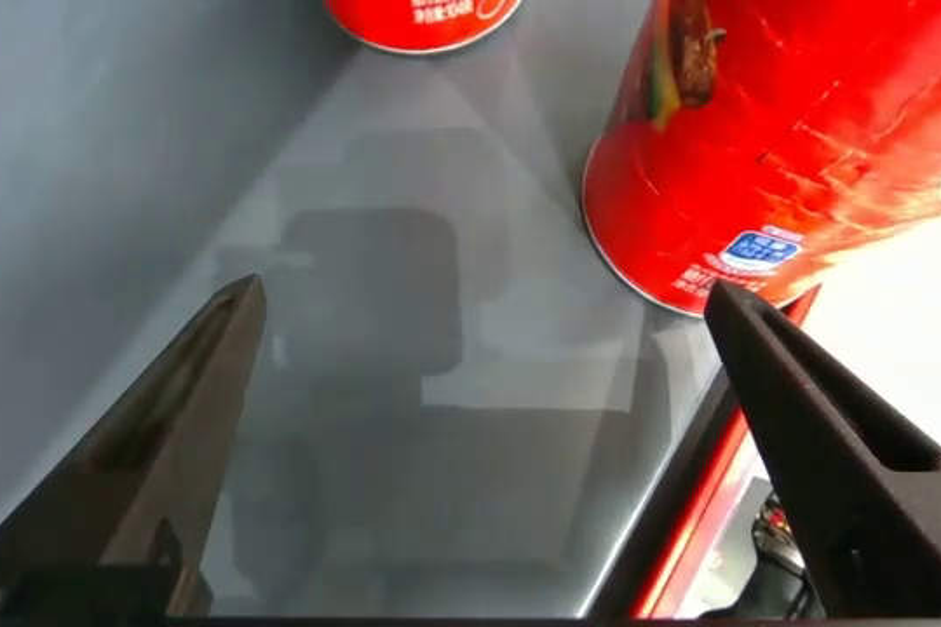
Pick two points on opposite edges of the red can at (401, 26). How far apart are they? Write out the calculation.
True size ≈ 4.5 cm
Endpoints: (342, 26), (497, 26)
Size in pixels = 497 − 342 = 155 px
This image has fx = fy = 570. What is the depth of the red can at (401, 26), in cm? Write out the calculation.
Depth = focal length × true size / size in pixels = 570 × 4.5 / 155 = 16.5 cm
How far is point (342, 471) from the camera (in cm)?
13.8
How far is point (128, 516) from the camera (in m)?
0.07
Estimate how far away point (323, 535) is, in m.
0.13
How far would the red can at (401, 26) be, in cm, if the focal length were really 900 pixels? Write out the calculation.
Depth = focal length × true size / size in pixels = 900 × 4.5 / 155 = 26.1 cm
